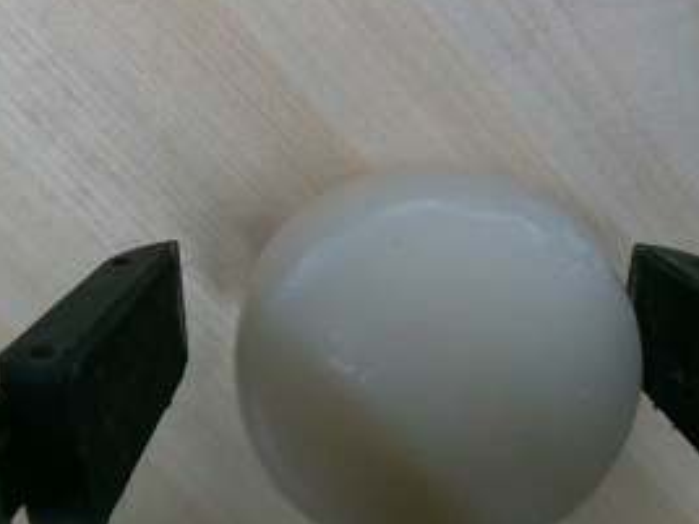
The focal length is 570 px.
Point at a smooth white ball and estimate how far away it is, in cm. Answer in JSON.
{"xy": [442, 361], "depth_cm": 7.6}
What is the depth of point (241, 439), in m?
0.13
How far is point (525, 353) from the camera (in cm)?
7.6
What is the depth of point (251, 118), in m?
0.12
